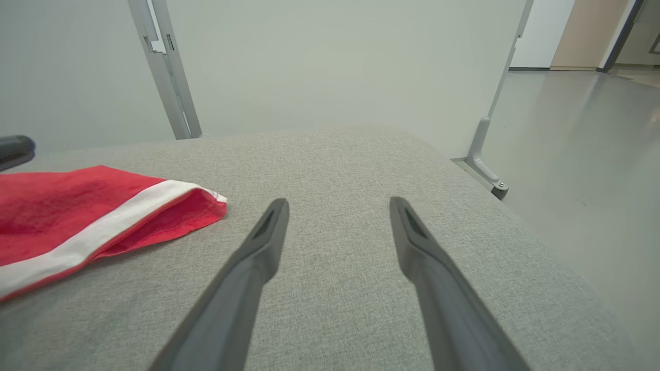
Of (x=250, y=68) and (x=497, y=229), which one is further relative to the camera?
(x=250, y=68)

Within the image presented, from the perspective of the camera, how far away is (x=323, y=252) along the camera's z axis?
0.231 m

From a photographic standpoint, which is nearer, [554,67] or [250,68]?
[250,68]

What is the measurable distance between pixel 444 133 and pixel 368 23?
458mm

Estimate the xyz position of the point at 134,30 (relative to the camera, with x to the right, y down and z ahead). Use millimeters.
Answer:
(-449, -355, 564)

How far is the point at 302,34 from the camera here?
2.137 feet

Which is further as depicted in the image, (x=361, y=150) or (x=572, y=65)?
(x=572, y=65)

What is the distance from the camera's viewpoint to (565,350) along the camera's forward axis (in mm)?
176

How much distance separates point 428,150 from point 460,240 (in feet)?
0.707

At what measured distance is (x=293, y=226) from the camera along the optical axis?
10.04 inches

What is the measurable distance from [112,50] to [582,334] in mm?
913

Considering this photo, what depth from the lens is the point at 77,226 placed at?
0.697 feet

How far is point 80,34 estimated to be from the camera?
0.541 metres

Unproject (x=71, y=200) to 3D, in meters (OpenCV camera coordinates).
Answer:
(-0.227, 0.014, 0.214)

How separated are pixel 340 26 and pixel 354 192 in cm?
55.0

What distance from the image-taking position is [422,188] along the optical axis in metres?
0.321

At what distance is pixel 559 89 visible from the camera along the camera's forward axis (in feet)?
7.948
